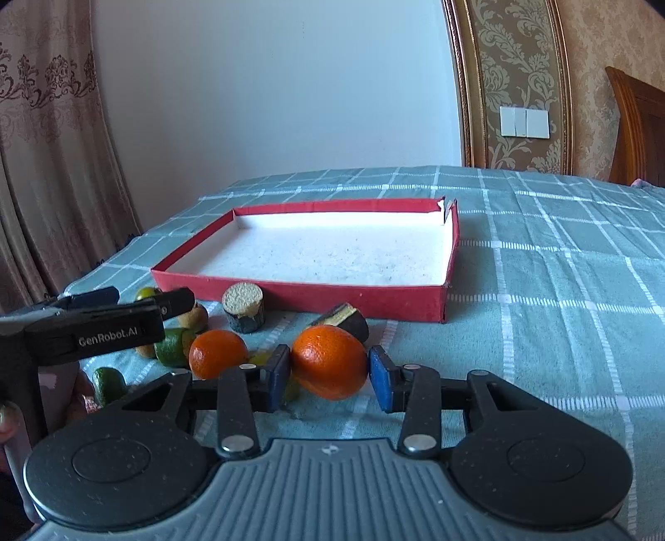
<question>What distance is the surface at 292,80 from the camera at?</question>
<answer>31.8 in</answer>
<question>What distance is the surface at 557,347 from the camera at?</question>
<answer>7.0 in</answer>
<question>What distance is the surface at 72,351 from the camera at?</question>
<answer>4.5 in</answer>
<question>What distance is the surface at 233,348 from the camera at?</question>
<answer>7.8 in</answer>
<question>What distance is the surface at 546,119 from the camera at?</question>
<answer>26.6 in</answer>
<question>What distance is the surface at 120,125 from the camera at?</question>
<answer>35.1 in</answer>
